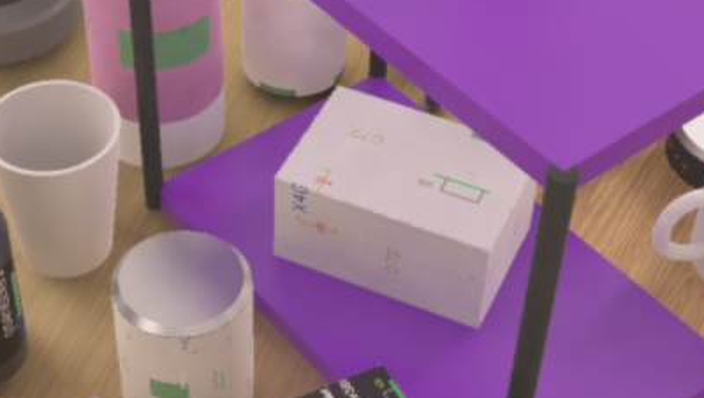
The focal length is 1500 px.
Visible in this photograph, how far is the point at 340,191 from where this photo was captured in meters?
0.867

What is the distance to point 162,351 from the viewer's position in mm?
767

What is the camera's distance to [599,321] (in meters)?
0.895

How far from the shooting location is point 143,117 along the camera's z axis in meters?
0.907

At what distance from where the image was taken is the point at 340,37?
102.8cm

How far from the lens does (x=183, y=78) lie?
94.4 cm

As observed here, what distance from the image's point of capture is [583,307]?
90.2 centimetres

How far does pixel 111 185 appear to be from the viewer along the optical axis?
0.889 m
